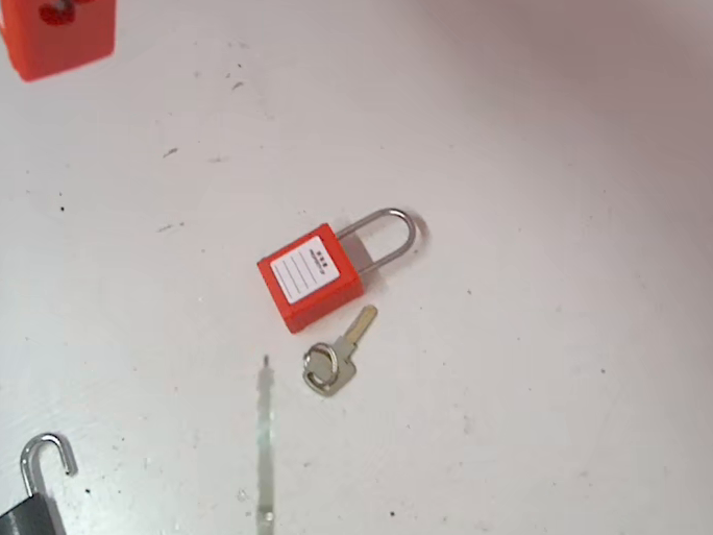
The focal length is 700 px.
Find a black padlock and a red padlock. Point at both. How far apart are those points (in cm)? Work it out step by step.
Black padlock: pixel (22, 534), depth ~ 36.0 cm
Red padlock: pixel (314, 282), depth ~ 37.2 cm
Offset across the image ~ 19.2 cm
Depth offset = 37.2 - 36.0 = 1.2 cm
Total distance = sqrt(offset across the image**2 + depth offset**2) = sqrt(19.2**2 + 1.2**2) = 19.2 cm
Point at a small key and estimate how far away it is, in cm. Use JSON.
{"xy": [328, 360], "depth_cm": 36.8}
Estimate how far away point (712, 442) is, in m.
0.303
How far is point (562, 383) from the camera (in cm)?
33.1
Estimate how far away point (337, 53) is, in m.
0.474
